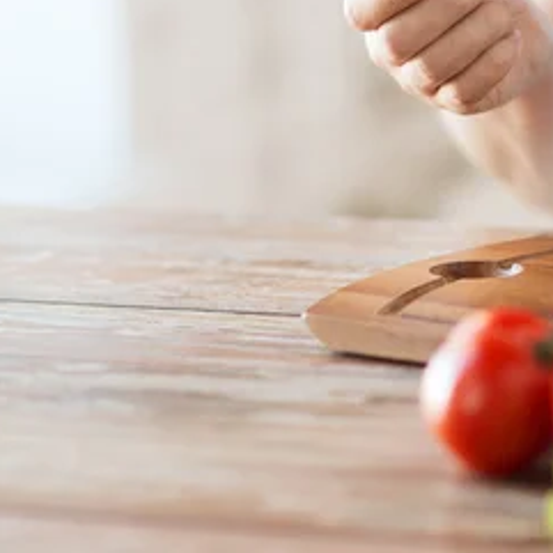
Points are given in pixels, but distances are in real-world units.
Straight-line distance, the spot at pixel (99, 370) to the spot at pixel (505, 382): 26cm.
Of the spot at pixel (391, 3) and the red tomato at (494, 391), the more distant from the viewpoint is the spot at pixel (391, 3).
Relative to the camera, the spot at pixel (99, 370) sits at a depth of 138cm.
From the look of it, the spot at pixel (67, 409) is 132cm from the camera.
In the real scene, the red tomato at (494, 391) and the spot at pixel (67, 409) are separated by 23cm, point to point.
